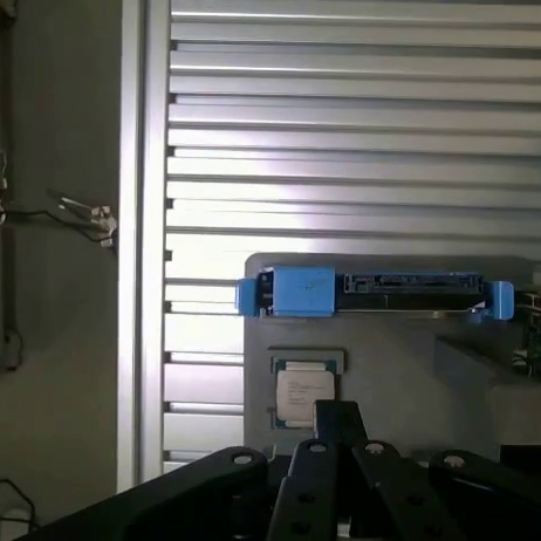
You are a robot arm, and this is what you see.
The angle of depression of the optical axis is 85 deg.
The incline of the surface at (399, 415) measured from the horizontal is 1 deg.
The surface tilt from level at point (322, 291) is 7 deg.
